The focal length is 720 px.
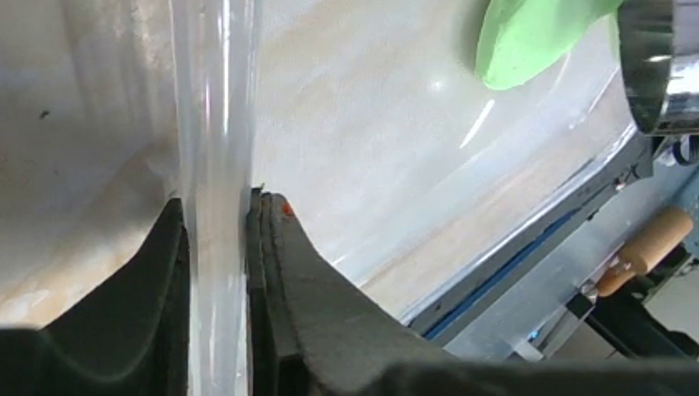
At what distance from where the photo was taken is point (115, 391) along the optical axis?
0.062m

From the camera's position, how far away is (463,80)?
8.47 inches

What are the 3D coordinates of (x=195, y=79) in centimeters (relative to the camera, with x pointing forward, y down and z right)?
(12.3, -2.1, -2.7)

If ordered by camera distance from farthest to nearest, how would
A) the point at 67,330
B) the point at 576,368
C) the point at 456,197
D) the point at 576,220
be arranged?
the point at 576,220
the point at 456,197
the point at 67,330
the point at 576,368

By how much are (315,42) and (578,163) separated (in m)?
0.311

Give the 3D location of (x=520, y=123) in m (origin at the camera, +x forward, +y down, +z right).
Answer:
(0.290, -0.029, 0.064)

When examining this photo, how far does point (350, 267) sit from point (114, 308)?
183 millimetres

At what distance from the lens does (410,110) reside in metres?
0.203

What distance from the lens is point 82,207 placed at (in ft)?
0.415

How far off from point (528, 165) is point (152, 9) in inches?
10.51

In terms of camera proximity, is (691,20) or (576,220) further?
(576,220)

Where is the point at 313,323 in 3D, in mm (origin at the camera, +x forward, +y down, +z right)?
(87, 15, -5)

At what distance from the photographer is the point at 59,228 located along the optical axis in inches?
4.96

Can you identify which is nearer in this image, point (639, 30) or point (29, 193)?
point (29, 193)

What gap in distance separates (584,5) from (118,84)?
0.140m

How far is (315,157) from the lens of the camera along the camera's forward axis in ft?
0.593

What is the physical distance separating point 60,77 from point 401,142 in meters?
0.129

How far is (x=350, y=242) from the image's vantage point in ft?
0.812

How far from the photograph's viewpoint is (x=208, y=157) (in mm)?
143

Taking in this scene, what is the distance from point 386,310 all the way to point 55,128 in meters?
0.058

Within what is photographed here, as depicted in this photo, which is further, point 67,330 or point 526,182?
point 526,182

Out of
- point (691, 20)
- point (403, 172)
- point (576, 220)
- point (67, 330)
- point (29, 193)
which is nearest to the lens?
point (67, 330)

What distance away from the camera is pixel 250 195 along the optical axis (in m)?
0.163
